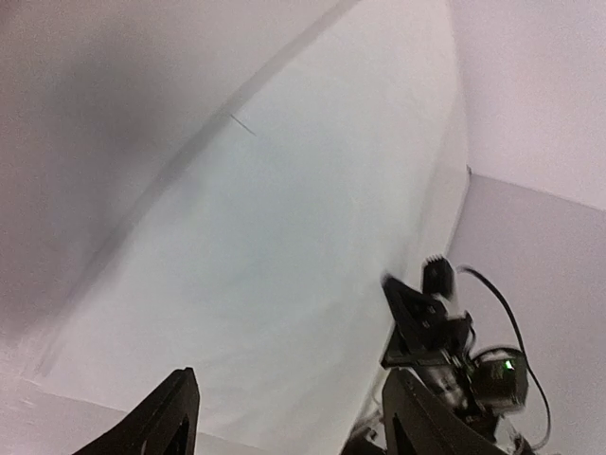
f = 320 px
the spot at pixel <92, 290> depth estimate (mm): 115
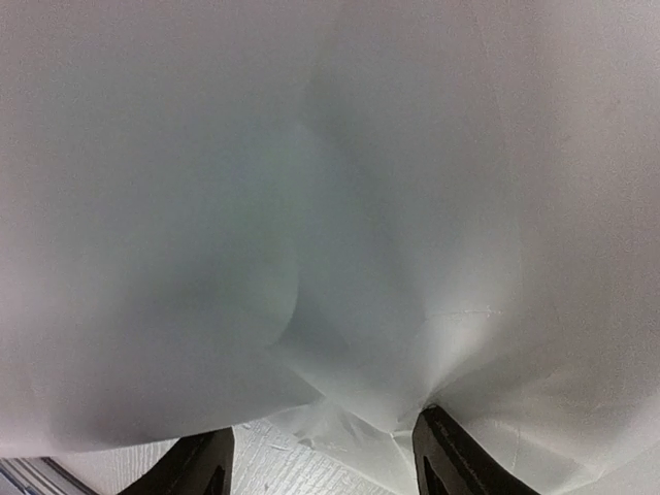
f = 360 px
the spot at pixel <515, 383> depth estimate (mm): 85
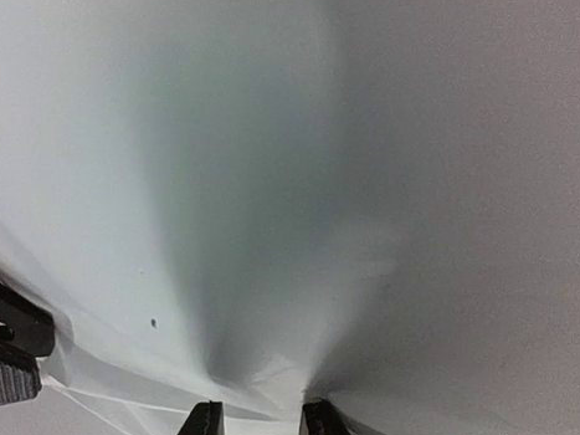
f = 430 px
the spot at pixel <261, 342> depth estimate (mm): 100
